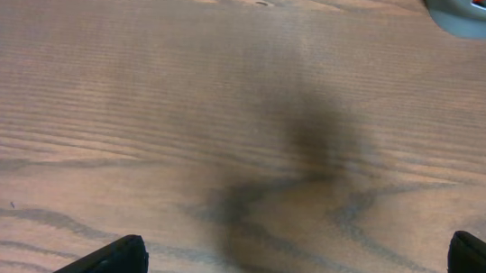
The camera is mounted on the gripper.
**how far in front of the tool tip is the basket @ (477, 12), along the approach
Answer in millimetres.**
229

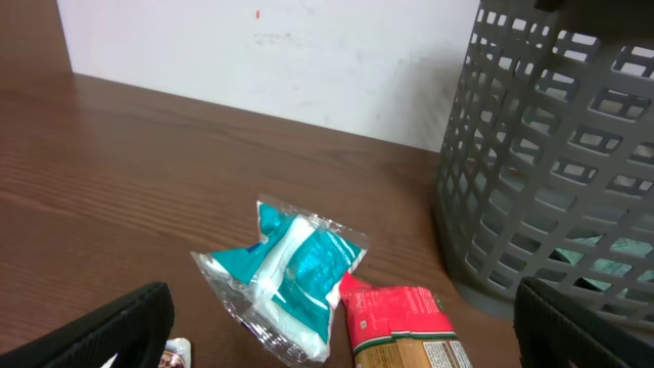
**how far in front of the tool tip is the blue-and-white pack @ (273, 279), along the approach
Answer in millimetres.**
103

